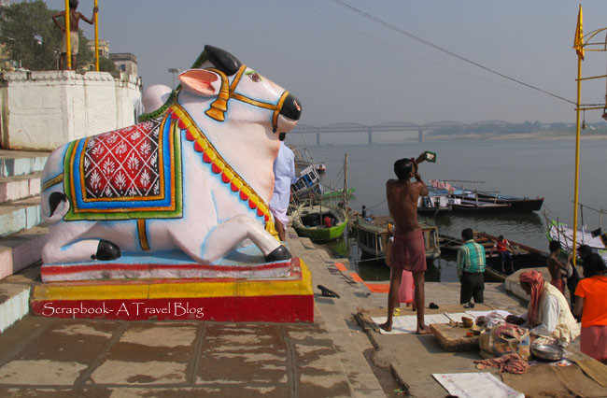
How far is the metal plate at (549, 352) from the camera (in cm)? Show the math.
Edge pixels: (530, 352), (563, 352)
True span: about 26.6 cm
Span in pixels = 563 - 530 = 33 px
Focal length: about 500 px
Depth = focal length * true span / span in pixels = 500 * 26.6 / 33 = 403.0 cm
